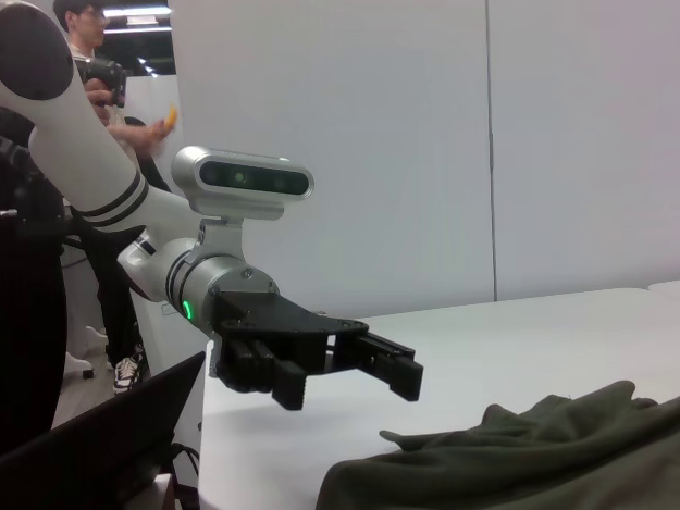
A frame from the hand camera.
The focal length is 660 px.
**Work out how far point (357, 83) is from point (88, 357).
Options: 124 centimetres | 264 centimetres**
264 centimetres

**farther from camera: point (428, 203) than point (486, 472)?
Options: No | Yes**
Yes

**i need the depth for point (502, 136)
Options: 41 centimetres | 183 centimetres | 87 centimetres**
87 centimetres

